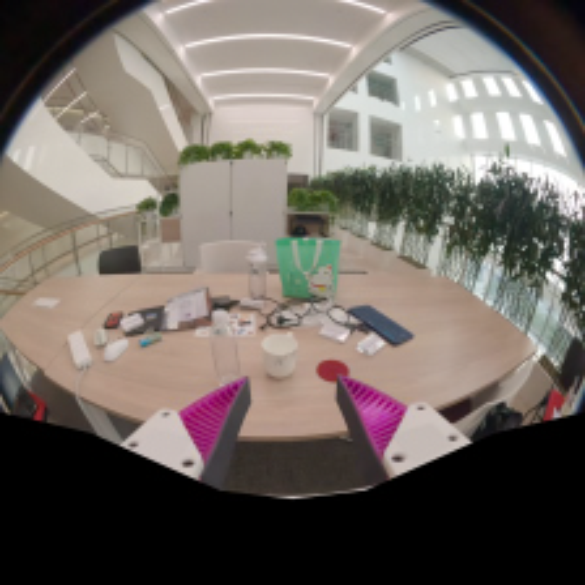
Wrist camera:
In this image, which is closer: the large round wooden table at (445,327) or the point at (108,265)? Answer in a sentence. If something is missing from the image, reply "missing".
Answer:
In this photo, of the large round wooden table at (445,327) and the point at (108,265), the one closer to the camera is the large round wooden table at (445,327).
